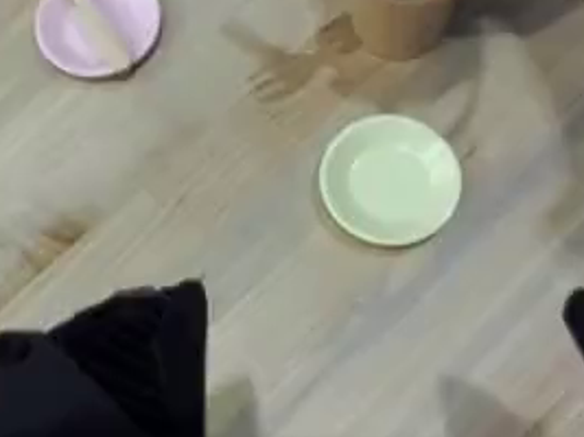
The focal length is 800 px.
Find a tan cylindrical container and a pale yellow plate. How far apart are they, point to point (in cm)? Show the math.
Tan cylindrical container: at (396, 16), depth: about 43.8 cm
Pale yellow plate: at (392, 173), depth: about 46.0 cm
Difference in the image plane: about 8.4 cm
Depth difference = 46.0 - 43.8 = 2.2 cm
Total distance = sqrt(difference in the image plane^2 + depth difference^2) = sqrt(8.4^2 + 2.2^2) = 8.7 cm
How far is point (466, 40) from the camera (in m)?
0.486
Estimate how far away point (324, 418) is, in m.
0.427
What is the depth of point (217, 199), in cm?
46.8
